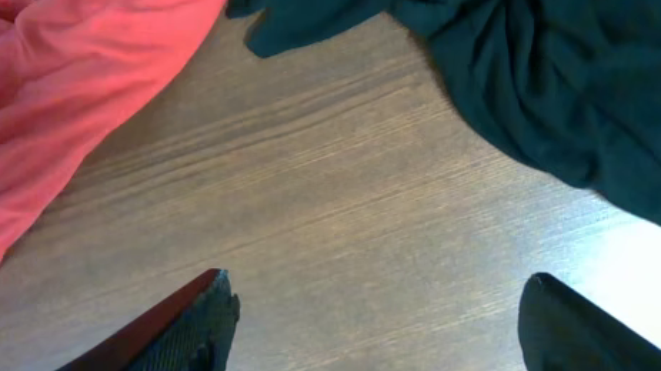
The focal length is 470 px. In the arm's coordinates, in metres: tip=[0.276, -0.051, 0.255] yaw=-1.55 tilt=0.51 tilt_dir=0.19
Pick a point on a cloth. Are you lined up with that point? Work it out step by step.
Cloth: pixel (54, 63)
Going straight down, the gripper lands at: (410, 195)
Offset right in the picture ≈ -0.264 m
Offset up in the picture ≈ 0.099 m
Picture right, in the arm's axes = (cos(yaw), sin(yaw)) = (cos(-1.55), sin(-1.55)) = (0.021, -1.000)
Picture up, in the arm's axes = (-sin(yaw), cos(yaw)) = (1.000, 0.021)
Move = offset right × picture right + offset up × picture up = -0.264 × (0.021, -1.000) + 0.099 × (1.000, 0.021) = (0.093, 0.266) m
Target = tip + move = (0.276, -0.051) + (0.093, 0.266) = (0.369, 0.215) m
Distance to move = √(0.093² + 0.266²) = 0.282 m
Lined up (within 0.02 m)? 0.282 ≥ 0.02, so no
